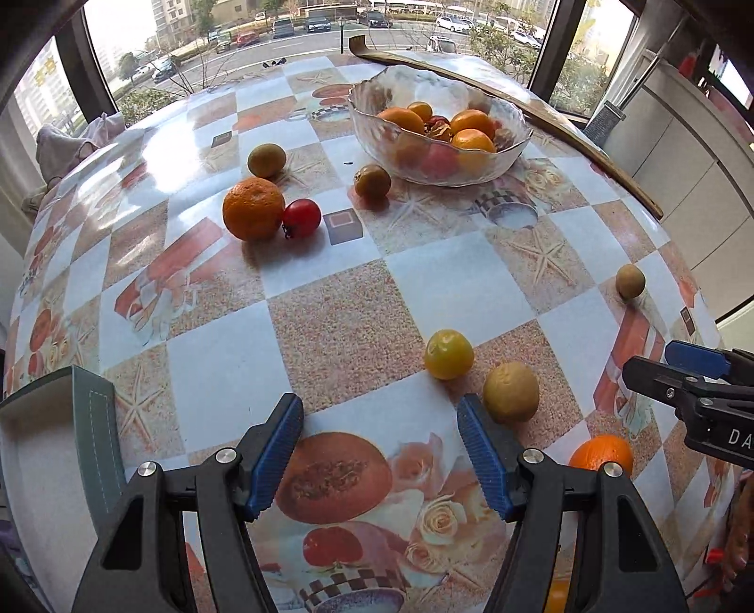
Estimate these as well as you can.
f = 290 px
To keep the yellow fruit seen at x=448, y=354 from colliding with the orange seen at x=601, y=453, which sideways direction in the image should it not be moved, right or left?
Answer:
right
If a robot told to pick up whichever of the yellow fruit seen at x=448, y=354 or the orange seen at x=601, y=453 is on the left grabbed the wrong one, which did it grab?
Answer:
the orange
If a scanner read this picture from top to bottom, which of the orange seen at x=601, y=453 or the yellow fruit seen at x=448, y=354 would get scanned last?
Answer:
the orange
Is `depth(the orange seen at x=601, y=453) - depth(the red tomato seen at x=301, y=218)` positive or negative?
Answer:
negative
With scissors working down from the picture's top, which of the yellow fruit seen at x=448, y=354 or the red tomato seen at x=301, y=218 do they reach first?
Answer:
the red tomato
